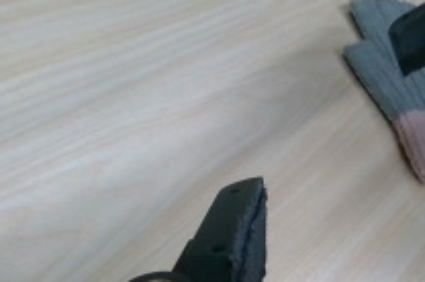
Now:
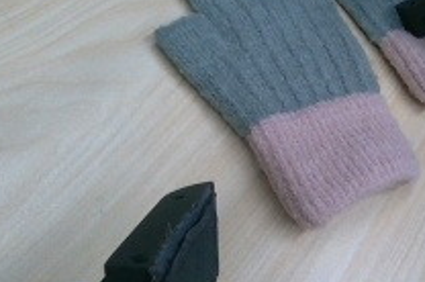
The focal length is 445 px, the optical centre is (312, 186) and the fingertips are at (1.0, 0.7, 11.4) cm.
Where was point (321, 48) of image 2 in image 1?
out of view
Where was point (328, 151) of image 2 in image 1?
out of view
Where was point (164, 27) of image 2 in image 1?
[349, 46]
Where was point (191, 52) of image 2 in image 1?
[364, 63]
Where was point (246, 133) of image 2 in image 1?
[394, 119]
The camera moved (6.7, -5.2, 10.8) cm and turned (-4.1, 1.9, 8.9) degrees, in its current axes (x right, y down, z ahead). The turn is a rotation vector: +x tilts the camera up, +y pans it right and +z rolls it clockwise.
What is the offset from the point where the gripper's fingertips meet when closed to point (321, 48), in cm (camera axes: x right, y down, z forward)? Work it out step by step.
Match in image 1: out of view, so can't triangulate
Estimated depth: about 23.4 cm
Right of the camera = (x - centre x) * depth / focal length = (321 - 312) * 23.4 / 445 = 0.5 cm
Down from the camera = (y - centre y) * depth / focal length = (48 - 186) * 23.4 / 445 = -7.3 cm
Offset = (right, down, depth) - fingertips = (0.5, -7.3, 23.4) - (1.0, 0.7, 11.4) = (-0.5, -8.0, 12.0) cm
Between the fingers? no
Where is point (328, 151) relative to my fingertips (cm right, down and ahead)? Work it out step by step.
Match in image 1: out of view, so can't triangulate
Estimated depth: about 20.0 cm
Right of the camera = (x - centre x) * depth / focal length = (328 - 312) * 20.0 / 445 = 0.7 cm
Down from the camera = (y - centre y) * depth / focal length = (151 - 186) * 20.0 / 445 = -1.6 cm
Offset = (right, down, depth) - fingertips = (0.7, -1.6, 20.0) - (1.0, 0.7, 11.4) = (-0.3, -2.3, 8.6) cm
Between the fingers? no
